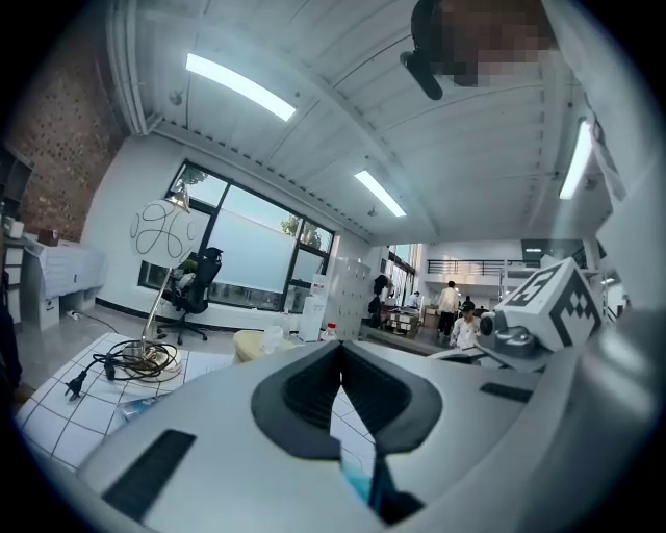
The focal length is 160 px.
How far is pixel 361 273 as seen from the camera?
367.6 centimetres

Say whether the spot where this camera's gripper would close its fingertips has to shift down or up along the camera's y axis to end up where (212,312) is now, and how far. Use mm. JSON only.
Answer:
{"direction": "down", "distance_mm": 669}

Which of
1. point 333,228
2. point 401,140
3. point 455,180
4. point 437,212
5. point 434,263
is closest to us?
point 401,140

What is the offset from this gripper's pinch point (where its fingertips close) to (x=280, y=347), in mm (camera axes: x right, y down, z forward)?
(-151, 154, 257)

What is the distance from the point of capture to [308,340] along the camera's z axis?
108.53 inches

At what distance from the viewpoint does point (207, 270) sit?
1621 millimetres

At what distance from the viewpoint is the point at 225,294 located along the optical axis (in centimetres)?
240.6

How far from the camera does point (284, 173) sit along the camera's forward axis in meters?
2.48

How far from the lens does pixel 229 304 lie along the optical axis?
2444 millimetres

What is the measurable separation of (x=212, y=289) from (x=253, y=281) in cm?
73.5

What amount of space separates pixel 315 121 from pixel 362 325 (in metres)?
4.29

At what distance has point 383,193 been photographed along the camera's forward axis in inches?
79.75

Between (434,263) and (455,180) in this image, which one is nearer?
(455,180)

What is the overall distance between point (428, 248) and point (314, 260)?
13.230 ft

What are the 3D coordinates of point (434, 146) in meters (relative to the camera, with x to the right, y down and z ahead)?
(1.145, -1.406, 1.396)

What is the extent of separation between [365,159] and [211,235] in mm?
2672

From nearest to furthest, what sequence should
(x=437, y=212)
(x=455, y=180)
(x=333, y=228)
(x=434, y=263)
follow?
(x=455, y=180)
(x=437, y=212)
(x=333, y=228)
(x=434, y=263)

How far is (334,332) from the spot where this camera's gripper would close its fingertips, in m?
0.46

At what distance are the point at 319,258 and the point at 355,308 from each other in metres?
1.44

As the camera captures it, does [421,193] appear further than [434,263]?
No

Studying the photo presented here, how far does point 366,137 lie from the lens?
4.559ft

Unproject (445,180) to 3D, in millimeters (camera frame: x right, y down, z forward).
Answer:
(1586, -1247, 1846)

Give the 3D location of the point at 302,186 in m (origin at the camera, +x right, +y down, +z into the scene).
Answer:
(-0.652, -1.540, 2.817)

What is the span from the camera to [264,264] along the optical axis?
2.89 meters

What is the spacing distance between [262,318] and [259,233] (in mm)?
1573

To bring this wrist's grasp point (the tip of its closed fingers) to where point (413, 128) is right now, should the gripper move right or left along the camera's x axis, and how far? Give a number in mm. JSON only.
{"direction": "right", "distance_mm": 823}

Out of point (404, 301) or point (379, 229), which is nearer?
point (379, 229)
